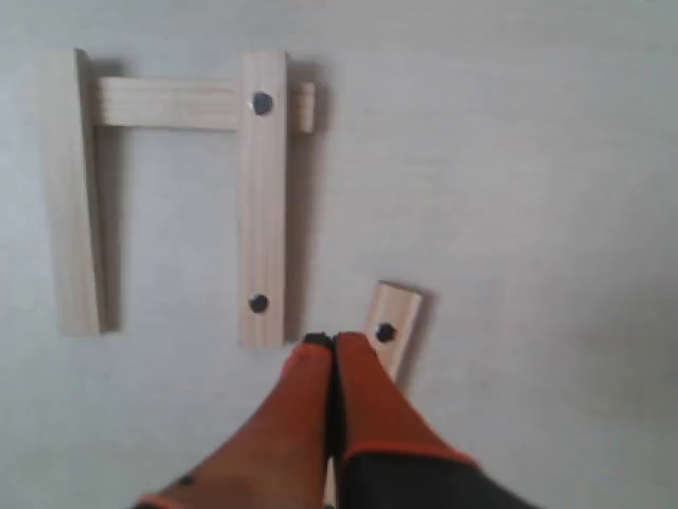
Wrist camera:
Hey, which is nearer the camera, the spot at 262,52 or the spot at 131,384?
The spot at 262,52, by the look of it.
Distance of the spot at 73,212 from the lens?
About 0.19 metres.
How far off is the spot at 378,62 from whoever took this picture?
It's 0.19 metres away.
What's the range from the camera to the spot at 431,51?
About 0.19 metres from the camera.
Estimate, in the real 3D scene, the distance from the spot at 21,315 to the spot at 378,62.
The distance is about 0.17 metres.
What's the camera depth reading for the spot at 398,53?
Its depth is about 0.19 metres.
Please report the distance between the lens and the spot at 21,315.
Somewhere near 0.21 metres.
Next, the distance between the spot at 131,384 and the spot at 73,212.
Just about 0.07 metres.
